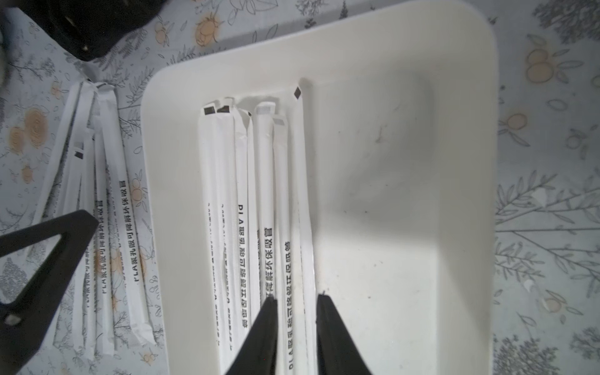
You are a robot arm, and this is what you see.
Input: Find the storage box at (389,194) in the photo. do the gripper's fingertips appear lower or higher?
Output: lower
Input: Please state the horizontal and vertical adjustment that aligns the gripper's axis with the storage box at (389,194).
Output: 57 mm right; 26 mm up
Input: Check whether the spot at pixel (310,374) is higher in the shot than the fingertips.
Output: no
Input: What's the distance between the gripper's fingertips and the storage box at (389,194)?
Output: 82 mm
